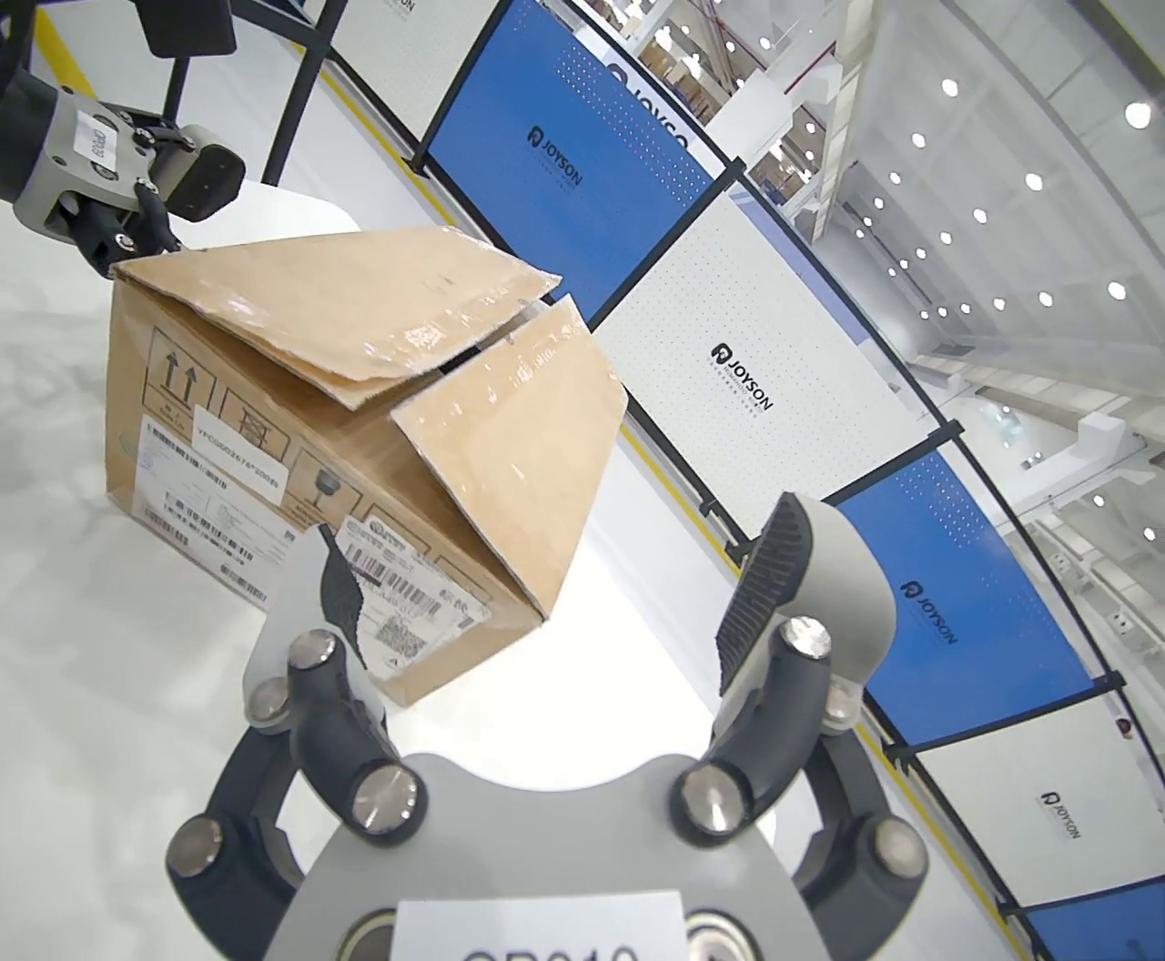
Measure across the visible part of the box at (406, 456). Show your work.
Actual size ≈ 24.6 cm
Endpoints: (111, 320), (579, 536)
Size in pixels = √((579 − 111)² + (536 − 320)²) = 515 px
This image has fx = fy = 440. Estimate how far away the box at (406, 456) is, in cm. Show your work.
Distance = focal length × actual size / size in pixels = 440 × 24.6 / 515 = 21.0 cm
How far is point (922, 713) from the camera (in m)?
2.13
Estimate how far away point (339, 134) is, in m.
2.11
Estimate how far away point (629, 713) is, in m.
0.43
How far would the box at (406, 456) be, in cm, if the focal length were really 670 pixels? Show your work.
Distance = focal length × actual size / size in pixels = 670 × 24.6 / 515 = 32.0 cm
